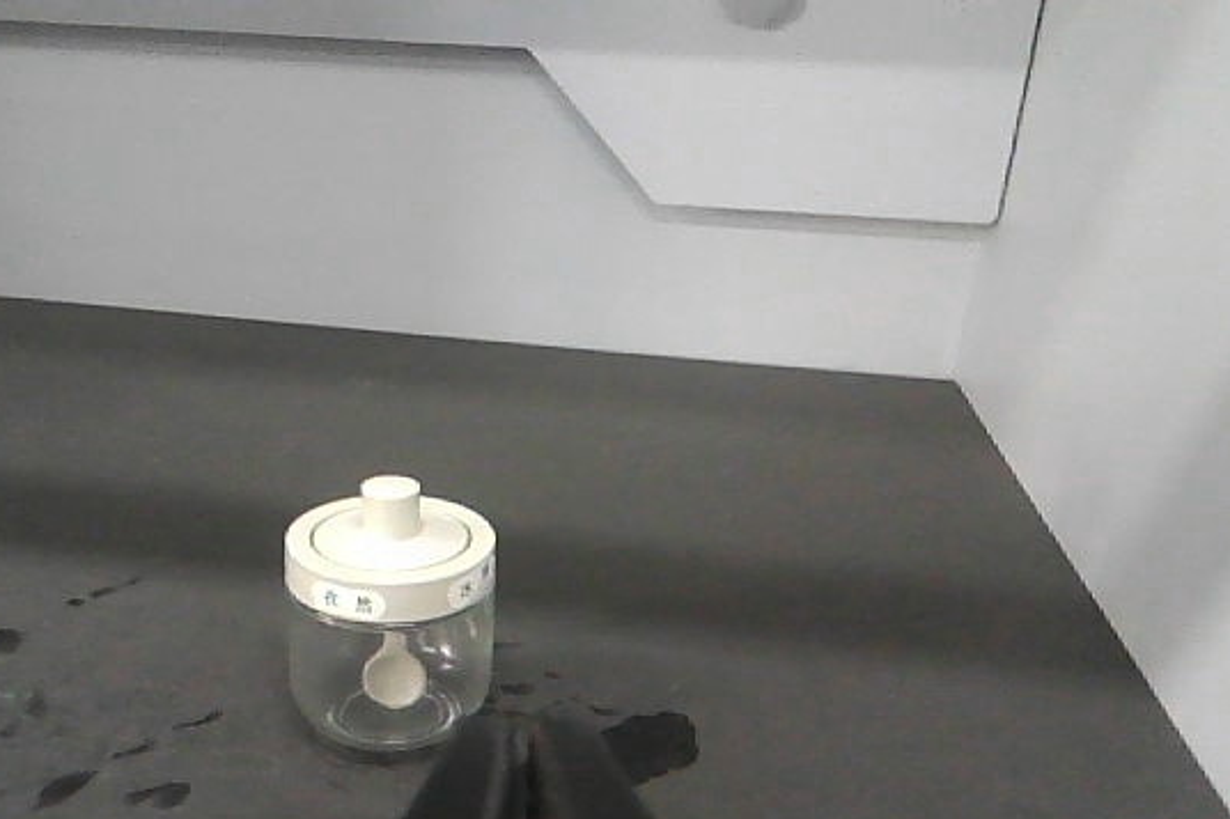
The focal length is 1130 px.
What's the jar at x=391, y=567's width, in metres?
I'd put it at 0.074 metres.
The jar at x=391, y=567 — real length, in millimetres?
My estimate is 106 millimetres.
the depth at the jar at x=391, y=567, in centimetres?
Roughly 40.9 centimetres.
